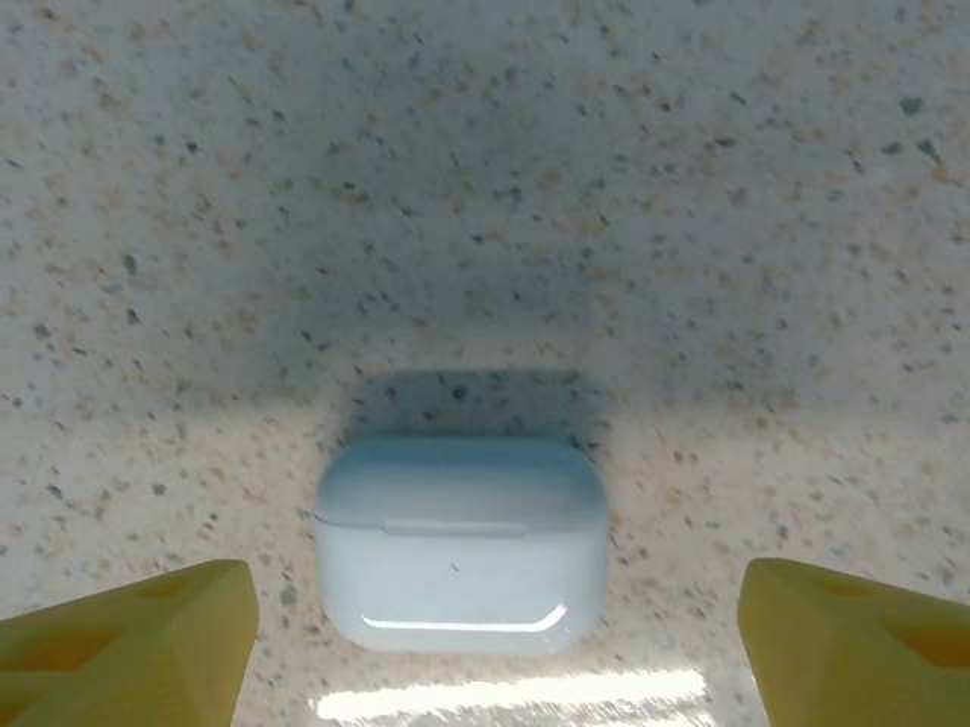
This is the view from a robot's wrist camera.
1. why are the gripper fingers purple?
they're not purple, they're yellow
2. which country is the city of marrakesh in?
morocco
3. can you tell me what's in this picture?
a closed white earbud case sits on a speckled stone-like surface, with yellow gripper fingers poking in at the lower left and right.
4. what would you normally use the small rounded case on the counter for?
storing and charging wireless earbuds
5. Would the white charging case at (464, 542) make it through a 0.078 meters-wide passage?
Yes.
